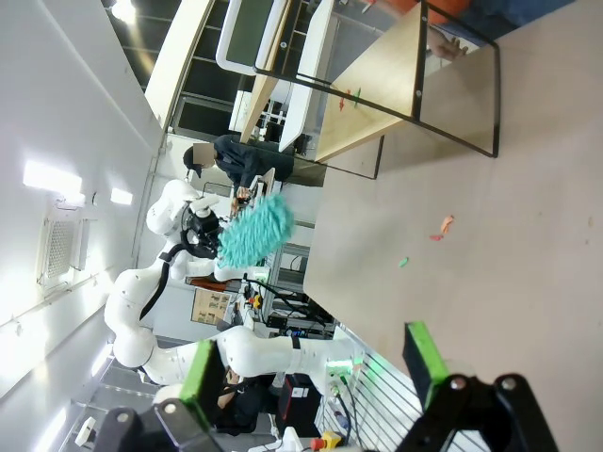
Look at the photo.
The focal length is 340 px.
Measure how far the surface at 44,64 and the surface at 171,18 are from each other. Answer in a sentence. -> It's about 3.22 metres.
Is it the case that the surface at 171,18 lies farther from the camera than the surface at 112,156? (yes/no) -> yes
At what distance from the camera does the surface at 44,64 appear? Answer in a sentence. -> The surface at 44,64 sits about 1.58 metres away.
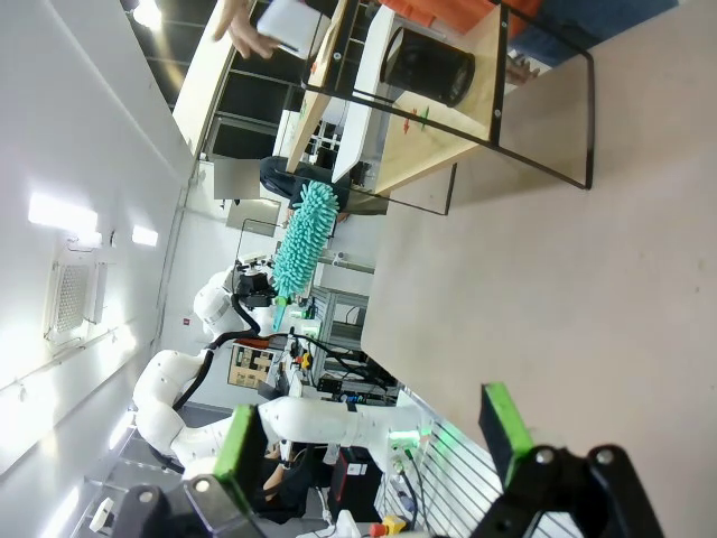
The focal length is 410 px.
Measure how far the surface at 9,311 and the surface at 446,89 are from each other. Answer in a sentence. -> It's about 2.47 metres.
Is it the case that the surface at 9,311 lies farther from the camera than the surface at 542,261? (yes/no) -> yes
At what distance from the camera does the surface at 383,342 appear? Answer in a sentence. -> The surface at 383,342 sits about 1.02 metres away.
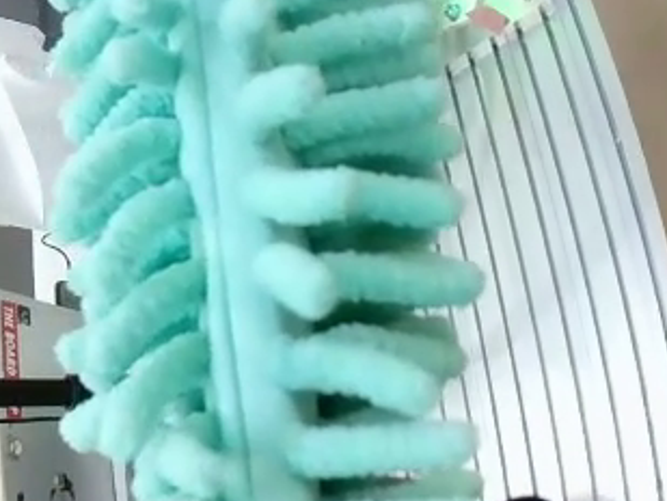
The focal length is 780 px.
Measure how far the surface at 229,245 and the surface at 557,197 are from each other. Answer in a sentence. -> It's about 0.58 metres.
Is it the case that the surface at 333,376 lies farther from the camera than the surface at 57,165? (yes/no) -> no
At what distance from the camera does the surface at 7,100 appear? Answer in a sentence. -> The surface at 7,100 sits about 0.75 metres away.
